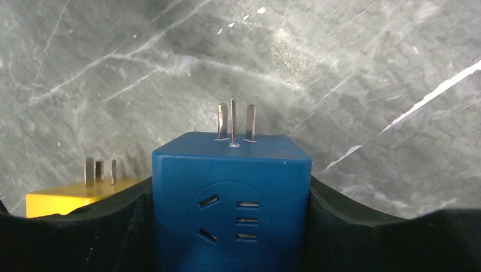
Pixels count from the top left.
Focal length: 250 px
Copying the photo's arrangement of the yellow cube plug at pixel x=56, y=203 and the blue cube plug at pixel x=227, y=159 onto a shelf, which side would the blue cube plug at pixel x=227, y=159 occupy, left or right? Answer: right
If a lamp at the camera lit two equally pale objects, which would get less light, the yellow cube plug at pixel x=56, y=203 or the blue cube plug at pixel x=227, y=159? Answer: the yellow cube plug
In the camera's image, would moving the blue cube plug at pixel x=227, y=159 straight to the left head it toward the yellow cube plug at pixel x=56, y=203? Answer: yes
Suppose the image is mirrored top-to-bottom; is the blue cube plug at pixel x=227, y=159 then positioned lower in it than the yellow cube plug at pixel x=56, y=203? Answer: yes
